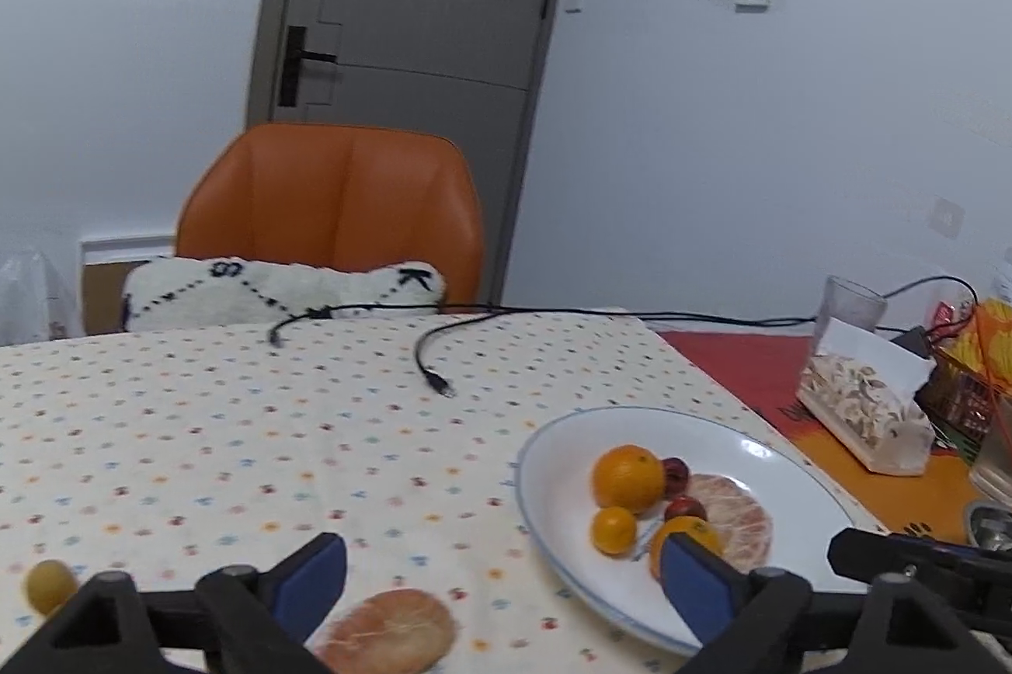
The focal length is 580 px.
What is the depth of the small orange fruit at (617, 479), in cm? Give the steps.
Real size ≈ 4.2 cm
Opposite edges: (592, 479), (664, 479)
Size in pixels = 664 - 592 = 72 px
Distance = focal length × real size / size in pixels = 580 × 4.2 / 72 = 33.8 cm
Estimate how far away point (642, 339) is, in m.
0.61
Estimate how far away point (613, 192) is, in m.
1.41
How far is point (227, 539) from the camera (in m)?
0.27
